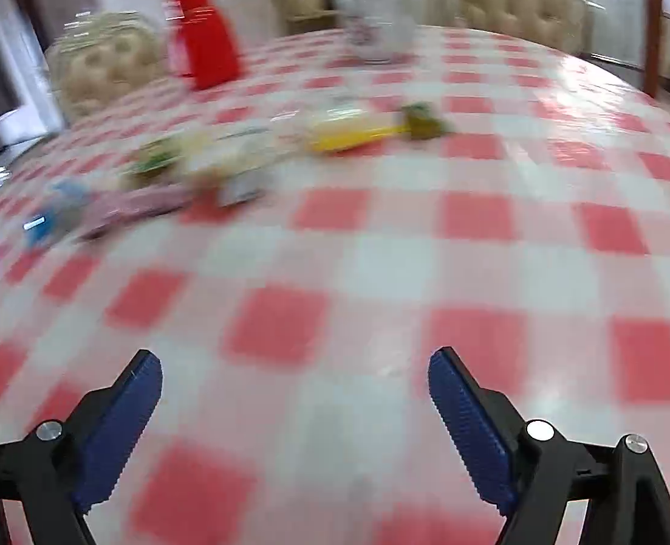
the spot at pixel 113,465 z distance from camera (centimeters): 6.9
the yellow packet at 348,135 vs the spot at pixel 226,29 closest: yellow packet at 348,135
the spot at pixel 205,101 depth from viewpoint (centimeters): 59.3
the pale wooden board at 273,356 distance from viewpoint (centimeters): Pale wooden board not found
